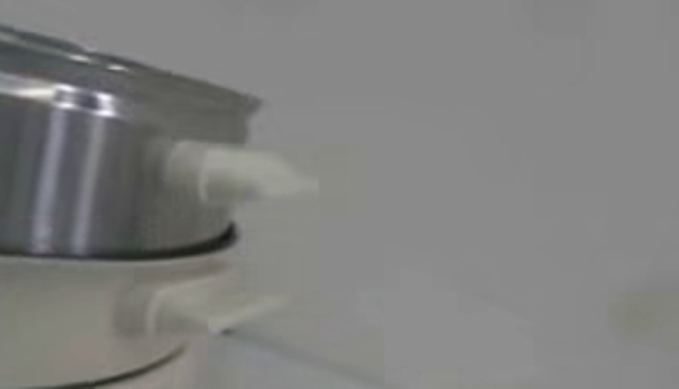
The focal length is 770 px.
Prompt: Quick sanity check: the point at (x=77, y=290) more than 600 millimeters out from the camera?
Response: No

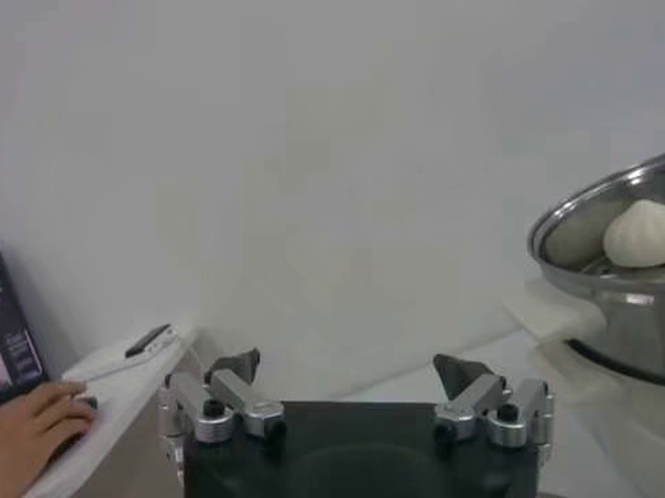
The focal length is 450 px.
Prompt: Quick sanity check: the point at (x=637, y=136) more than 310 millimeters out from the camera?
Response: Yes

